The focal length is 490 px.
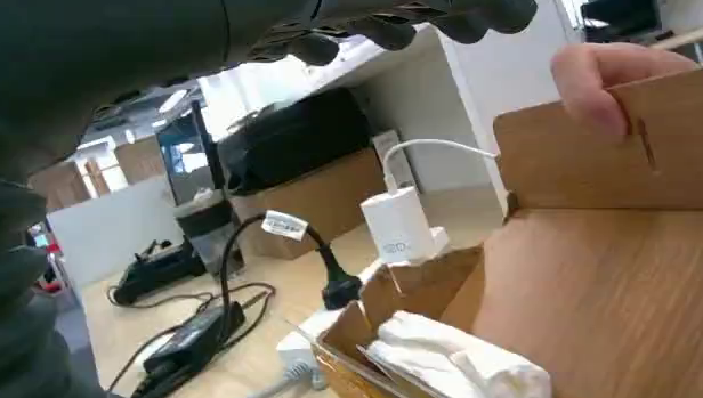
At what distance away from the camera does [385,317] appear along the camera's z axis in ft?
0.865

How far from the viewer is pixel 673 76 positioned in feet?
0.610

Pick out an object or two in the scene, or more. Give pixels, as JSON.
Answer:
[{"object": "cardboard box", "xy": [699, 297]}, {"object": "white charger", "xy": [398, 228]}]

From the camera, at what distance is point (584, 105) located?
213 millimetres

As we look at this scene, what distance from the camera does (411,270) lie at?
0.909ft

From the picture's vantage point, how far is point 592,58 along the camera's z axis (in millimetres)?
216

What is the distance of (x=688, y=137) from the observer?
0.636ft
